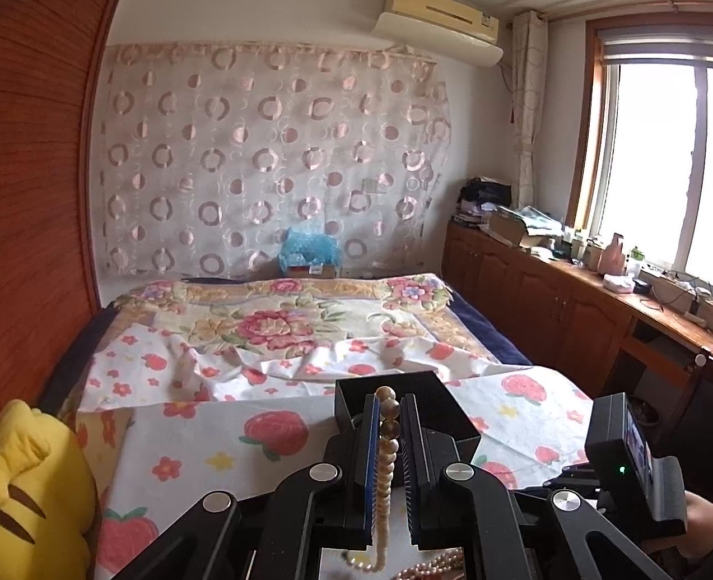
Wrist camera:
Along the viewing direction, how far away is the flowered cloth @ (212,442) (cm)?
Approximately 34.4 cm.
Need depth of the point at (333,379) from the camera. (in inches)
The camera is 35.9 in from the point at (333,379).
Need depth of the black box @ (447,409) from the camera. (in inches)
Depth: 14.8 in.
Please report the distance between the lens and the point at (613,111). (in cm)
147.1 cm or so.
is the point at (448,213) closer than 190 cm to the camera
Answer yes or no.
no
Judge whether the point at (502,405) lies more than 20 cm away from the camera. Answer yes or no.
yes
